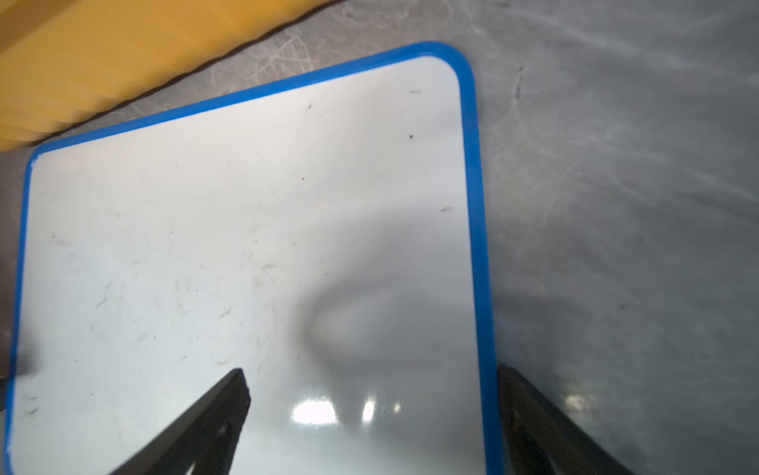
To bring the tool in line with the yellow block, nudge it left.
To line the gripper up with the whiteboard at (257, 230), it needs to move 60 millimetres left.
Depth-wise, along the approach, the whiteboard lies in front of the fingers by 59 millimetres.
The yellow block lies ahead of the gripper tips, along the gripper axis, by 90 millimetres.
